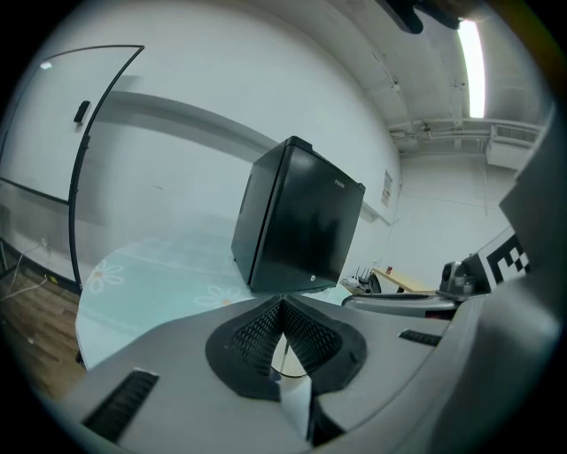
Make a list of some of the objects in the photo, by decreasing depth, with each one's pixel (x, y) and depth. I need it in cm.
- black office chair: [371, 285]; 195.4 cm
- black mini fridge: [297, 222]; 37.4 cm

